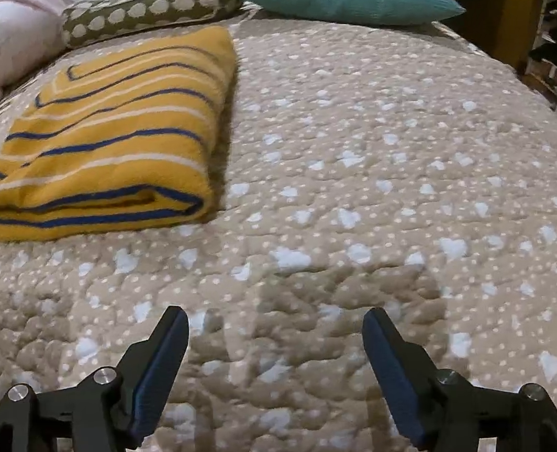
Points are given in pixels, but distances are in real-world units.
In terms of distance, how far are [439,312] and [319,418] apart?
0.270 ft

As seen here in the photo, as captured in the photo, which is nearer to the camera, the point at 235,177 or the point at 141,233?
the point at 141,233

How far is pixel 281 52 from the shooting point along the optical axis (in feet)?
1.285

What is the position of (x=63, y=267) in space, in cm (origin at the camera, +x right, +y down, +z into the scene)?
(-13.8, 2.7, 17.2)

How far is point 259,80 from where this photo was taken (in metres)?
0.329

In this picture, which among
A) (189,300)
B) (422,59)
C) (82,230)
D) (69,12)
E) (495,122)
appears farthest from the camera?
(69,12)

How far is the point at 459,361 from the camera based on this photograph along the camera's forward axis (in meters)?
0.133

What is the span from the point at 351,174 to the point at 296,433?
0.168 metres

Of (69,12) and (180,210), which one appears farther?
(69,12)

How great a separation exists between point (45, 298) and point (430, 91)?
1.315 feet

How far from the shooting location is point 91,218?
180mm

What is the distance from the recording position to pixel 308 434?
0.119 metres

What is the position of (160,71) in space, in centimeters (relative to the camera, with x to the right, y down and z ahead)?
(-9.3, -12.2, 22.0)

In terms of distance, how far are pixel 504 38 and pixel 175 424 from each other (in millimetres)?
2956

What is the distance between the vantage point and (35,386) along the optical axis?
0.122 meters

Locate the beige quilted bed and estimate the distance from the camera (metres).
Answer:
[385,180], 0.217 metres

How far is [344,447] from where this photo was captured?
0.115m

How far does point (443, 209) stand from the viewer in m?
0.195
